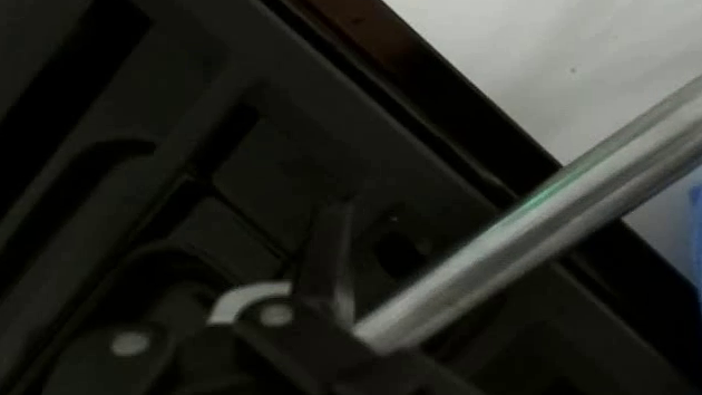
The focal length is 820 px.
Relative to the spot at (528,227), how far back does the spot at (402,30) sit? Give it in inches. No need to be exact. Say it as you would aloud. Two inches.
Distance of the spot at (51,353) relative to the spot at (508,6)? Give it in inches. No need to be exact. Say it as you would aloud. Seven inches.
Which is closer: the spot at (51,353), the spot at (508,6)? The spot at (508,6).
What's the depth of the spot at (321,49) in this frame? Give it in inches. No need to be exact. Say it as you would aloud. Nine inches.
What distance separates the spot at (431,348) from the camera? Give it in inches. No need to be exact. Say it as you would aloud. Nine inches.
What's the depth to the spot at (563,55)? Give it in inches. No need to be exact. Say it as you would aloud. Nine inches.
